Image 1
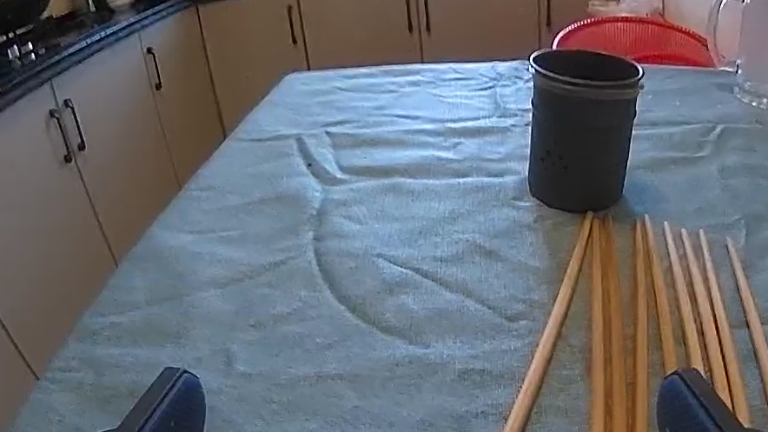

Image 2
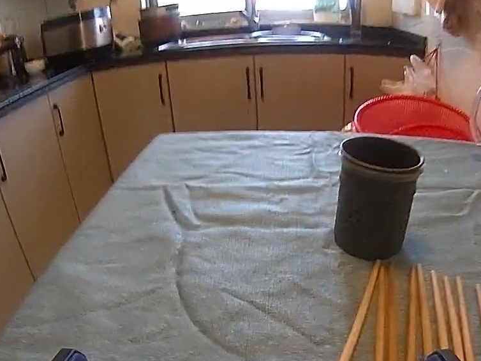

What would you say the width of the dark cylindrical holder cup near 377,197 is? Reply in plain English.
My estimate is 2.8 inches.

